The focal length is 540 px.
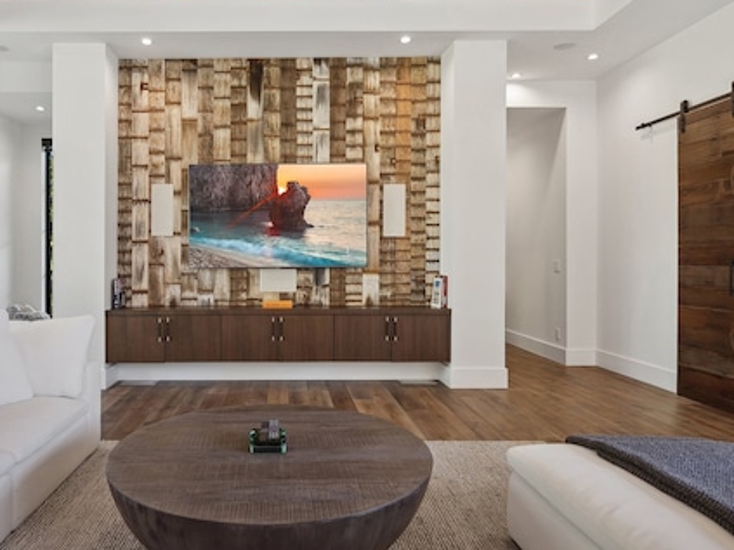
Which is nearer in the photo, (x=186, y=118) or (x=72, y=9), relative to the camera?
(x=72, y=9)

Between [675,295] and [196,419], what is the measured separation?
13.7 feet

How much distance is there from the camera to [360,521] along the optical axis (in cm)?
145

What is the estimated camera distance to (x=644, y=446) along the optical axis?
1.88m

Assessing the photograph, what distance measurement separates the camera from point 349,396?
4380 millimetres

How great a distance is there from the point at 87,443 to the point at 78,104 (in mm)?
3017

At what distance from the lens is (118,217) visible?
4755 millimetres

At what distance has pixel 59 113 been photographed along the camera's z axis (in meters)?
4.29

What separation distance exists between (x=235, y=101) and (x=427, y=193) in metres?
1.99

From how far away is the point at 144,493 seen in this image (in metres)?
1.49

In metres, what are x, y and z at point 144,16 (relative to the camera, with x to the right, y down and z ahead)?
(-1.80, -2.08, 4.18)

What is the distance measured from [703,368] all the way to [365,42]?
3723 millimetres

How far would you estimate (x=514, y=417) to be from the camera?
391cm

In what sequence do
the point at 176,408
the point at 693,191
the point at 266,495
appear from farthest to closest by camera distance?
the point at 693,191 > the point at 176,408 > the point at 266,495

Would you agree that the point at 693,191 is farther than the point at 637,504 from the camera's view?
Yes

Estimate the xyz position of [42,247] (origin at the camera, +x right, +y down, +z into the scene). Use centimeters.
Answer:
(-396, -34, 618)

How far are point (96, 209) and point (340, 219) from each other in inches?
84.2

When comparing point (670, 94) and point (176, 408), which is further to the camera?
point (670, 94)

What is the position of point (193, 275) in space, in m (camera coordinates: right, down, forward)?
(-1.63, 0.00, 4.90)

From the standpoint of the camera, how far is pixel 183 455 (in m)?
1.79

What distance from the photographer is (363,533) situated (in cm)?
147

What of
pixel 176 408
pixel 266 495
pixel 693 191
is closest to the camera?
pixel 266 495

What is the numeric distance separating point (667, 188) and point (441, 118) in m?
1.98
